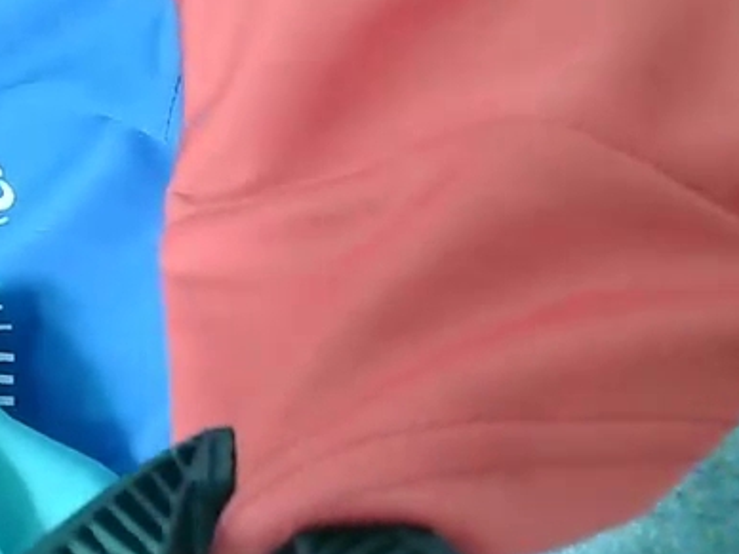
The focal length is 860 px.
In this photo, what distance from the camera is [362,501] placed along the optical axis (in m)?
0.110

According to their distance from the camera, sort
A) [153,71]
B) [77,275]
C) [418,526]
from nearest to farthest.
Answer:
[418,526] → [153,71] → [77,275]

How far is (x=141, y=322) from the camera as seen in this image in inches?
8.43

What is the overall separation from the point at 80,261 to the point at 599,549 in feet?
0.469

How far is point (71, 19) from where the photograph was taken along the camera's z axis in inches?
8.02

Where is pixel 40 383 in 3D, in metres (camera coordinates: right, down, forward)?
(-0.087, 0.028, 0.221)

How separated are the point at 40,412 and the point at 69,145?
7.3 centimetres

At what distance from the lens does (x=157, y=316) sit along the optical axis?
213 millimetres

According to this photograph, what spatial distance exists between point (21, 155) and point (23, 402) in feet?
0.217

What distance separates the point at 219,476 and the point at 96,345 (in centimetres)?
11.1

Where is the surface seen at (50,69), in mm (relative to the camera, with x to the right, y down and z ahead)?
(-77, -50, 204)

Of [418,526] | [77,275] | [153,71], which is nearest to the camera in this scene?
[418,526]

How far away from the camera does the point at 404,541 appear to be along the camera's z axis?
10.4 cm

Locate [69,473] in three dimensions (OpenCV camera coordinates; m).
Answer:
(-0.071, 0.047, 0.197)

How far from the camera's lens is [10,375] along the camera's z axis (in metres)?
0.222

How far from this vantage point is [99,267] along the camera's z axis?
0.211 metres

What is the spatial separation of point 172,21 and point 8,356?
0.325 ft

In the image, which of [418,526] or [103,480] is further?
[103,480]

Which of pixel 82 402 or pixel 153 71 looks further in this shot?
pixel 82 402

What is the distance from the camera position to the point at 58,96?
0.634 ft

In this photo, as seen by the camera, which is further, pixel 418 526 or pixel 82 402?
pixel 82 402

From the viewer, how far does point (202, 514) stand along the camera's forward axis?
0.378 ft
